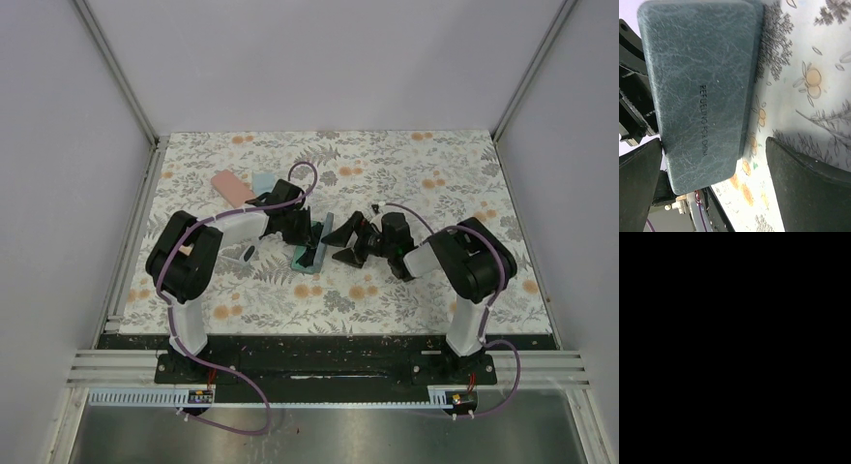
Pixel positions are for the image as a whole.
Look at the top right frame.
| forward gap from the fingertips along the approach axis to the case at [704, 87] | 0.5 inches |
